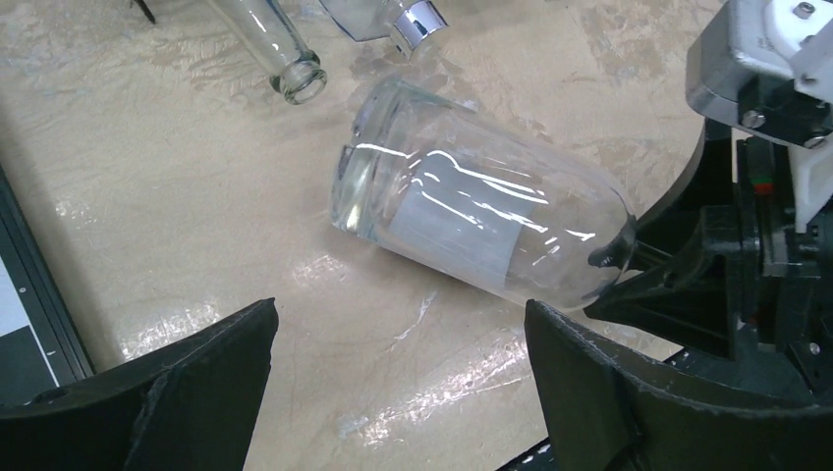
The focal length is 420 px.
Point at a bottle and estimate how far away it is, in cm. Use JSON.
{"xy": [470, 198], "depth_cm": 22.8}
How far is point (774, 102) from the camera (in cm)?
12.5
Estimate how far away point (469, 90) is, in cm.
32.9
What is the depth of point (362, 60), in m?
0.311
